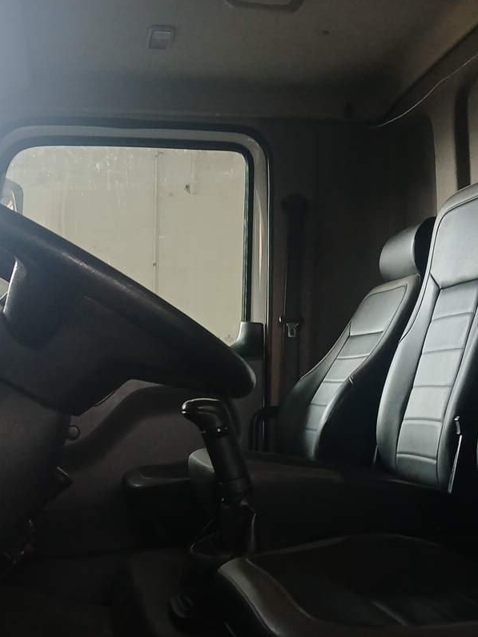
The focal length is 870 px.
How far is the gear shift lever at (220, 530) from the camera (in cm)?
137.5
